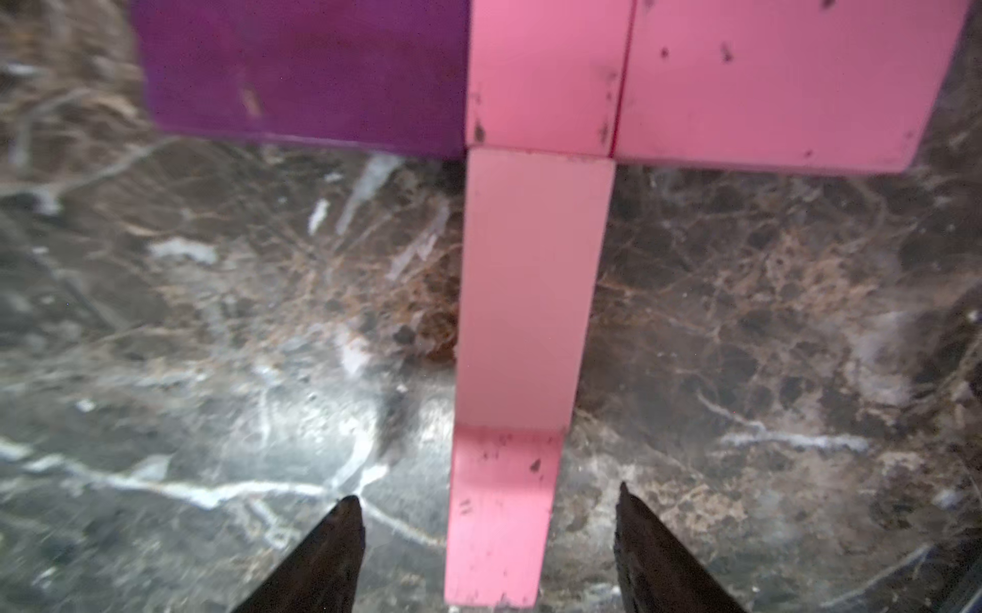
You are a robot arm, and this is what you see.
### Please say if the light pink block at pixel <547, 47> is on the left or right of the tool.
Looks like right.

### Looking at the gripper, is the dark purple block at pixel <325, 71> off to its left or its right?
Should be left.

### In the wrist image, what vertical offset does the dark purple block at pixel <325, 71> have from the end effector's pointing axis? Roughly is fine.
Offset is 97 mm up.

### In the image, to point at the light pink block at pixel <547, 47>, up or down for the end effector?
Looks like up.

